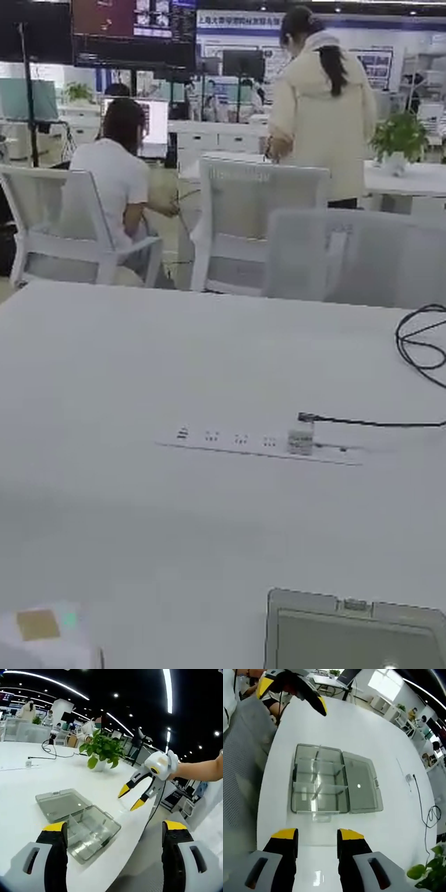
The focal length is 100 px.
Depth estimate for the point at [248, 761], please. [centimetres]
18.4 cm.
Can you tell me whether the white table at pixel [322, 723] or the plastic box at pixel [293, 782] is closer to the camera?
The plastic box.
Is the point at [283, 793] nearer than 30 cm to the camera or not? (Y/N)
Y.
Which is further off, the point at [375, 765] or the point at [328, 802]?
The point at [375, 765].
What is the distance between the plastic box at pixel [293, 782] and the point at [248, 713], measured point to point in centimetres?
23.8 cm.
